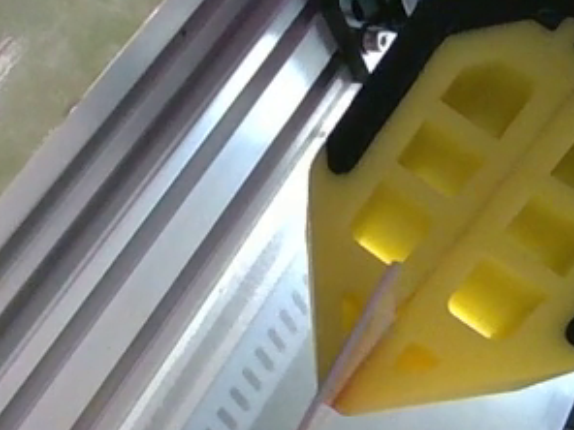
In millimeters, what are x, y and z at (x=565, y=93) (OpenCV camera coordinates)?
(39, -17, 113)

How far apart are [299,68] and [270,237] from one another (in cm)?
7.6

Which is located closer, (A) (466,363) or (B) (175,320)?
(A) (466,363)

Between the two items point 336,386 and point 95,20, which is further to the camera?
point 95,20

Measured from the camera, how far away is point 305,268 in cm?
36.5

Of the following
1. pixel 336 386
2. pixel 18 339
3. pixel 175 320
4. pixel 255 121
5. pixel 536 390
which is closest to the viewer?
pixel 336 386

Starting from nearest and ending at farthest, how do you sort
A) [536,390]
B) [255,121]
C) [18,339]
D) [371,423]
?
[18,339] < [255,121] < [371,423] < [536,390]

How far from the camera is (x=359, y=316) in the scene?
111 millimetres

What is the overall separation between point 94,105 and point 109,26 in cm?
2.7

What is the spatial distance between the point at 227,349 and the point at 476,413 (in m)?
0.274

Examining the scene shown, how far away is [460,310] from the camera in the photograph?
0.116 m

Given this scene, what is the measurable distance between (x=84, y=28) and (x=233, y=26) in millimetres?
74

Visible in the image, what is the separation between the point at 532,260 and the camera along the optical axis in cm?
11.2

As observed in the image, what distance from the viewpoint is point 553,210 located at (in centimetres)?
11.2

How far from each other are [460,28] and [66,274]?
7.15 inches

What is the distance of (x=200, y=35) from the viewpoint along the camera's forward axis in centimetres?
29.8

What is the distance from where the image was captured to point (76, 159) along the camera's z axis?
25.8 cm

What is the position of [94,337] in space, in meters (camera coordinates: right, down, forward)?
(-0.071, 0.046, 0.274)

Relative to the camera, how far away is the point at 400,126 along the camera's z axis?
0.117 metres

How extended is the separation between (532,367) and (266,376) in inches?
9.91

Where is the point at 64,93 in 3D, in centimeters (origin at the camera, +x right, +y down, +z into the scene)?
(-7.4, -4.0, 25.0)

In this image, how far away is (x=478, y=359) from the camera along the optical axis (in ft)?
0.372

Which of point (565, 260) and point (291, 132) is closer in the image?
point (565, 260)
